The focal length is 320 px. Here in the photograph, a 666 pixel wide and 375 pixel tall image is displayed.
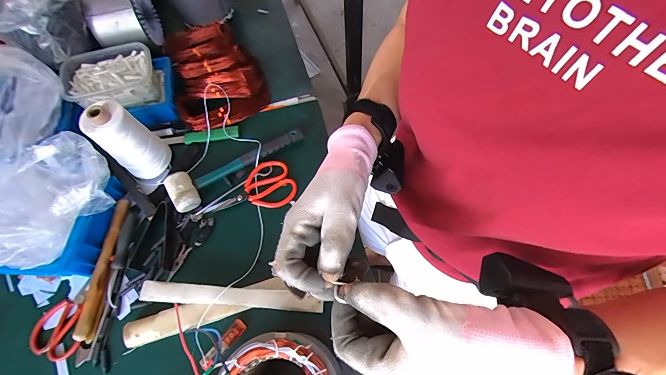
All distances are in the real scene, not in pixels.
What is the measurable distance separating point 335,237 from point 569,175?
6.01 inches

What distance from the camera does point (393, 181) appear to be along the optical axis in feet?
1.127

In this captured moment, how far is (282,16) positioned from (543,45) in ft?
2.648

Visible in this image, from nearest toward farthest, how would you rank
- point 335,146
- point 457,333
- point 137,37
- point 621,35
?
point 621,35
point 457,333
point 335,146
point 137,37

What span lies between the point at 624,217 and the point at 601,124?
0.048 m

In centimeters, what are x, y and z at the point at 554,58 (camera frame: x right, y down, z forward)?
(11.3, -6.6, 16.2)

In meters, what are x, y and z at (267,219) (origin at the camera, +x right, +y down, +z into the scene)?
(-0.123, 0.061, 0.603)

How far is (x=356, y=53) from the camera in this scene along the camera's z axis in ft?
3.844

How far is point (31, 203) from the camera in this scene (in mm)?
543

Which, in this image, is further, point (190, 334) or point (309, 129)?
point (309, 129)

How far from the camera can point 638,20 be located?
13.3cm

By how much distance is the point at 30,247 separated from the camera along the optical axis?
488mm

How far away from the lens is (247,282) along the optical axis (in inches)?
21.85

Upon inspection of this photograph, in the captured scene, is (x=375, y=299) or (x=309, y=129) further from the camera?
(x=309, y=129)

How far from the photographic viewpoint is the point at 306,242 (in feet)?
0.833

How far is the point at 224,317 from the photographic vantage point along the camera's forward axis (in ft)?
1.746

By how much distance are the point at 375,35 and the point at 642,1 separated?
1.972m

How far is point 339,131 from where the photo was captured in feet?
1.000

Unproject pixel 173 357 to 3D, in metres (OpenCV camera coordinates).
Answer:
(-0.260, 0.277, 0.521)

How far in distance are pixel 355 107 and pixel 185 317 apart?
43.9cm

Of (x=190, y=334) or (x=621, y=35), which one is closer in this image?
(x=621, y=35)

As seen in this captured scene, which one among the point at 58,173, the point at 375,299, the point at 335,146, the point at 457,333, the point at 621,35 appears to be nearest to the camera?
the point at 621,35
